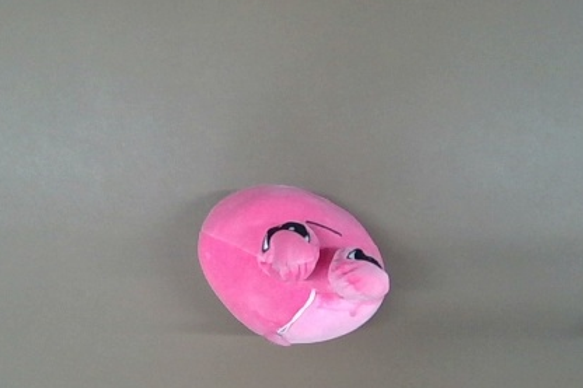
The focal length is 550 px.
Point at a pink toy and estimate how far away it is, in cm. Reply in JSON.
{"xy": [295, 266], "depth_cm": 42.4}
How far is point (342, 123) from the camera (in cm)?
60.6
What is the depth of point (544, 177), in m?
0.62
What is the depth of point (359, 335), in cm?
63.3
